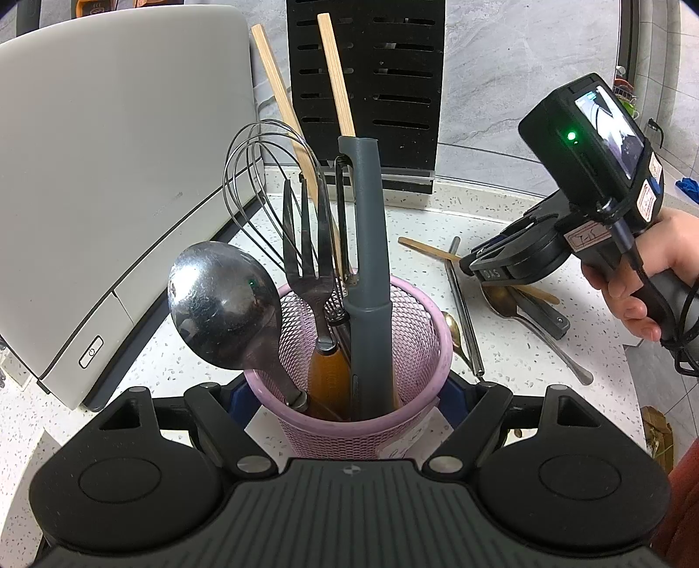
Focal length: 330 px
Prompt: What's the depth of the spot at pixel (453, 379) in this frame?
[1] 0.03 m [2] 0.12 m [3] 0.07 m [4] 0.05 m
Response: 2

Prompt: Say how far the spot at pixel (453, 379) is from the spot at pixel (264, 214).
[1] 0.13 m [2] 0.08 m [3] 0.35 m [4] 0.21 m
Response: 3

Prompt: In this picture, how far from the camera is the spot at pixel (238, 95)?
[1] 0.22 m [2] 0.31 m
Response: 2

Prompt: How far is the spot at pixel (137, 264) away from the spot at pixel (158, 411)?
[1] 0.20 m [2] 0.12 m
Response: 1

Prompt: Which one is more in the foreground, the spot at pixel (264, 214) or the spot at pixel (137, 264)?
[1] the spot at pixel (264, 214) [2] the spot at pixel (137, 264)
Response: 2

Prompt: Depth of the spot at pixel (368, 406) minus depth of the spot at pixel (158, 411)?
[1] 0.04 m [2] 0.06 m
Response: 1

